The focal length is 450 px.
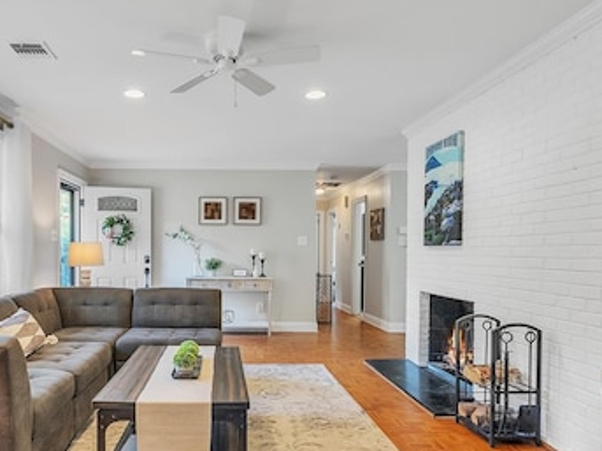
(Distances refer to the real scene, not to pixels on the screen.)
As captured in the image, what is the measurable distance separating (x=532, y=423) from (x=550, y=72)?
2082 mm

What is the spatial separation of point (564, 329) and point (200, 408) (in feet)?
6.87

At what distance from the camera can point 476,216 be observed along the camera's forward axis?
3.71 metres

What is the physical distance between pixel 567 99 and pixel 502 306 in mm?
1337

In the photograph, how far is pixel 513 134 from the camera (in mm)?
3336

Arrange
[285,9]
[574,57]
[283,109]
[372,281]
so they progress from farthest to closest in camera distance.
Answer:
[372,281], [283,109], [574,57], [285,9]

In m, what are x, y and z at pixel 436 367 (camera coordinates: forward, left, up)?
(4.44, -1.22, -1.36)

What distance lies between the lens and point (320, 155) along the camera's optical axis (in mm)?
6090

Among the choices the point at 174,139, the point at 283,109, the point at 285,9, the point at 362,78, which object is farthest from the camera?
the point at 174,139

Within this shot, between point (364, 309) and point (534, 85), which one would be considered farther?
point (364, 309)

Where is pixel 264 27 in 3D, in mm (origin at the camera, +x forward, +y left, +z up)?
(2525, 227, 1063)

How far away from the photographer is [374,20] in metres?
2.58

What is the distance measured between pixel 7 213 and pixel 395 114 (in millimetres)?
3526

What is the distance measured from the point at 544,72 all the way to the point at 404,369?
8.99 ft

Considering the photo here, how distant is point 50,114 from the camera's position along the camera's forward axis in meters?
3.94

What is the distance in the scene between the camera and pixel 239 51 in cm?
261

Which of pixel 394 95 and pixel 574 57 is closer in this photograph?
pixel 574 57

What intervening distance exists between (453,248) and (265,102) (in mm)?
1980

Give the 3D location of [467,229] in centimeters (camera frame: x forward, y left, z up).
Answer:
(381, -125, -5)

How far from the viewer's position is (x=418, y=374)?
431 cm

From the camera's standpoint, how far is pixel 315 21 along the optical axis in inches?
99.7

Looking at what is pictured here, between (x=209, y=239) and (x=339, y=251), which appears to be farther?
(x=339, y=251)

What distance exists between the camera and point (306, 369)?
14.3ft
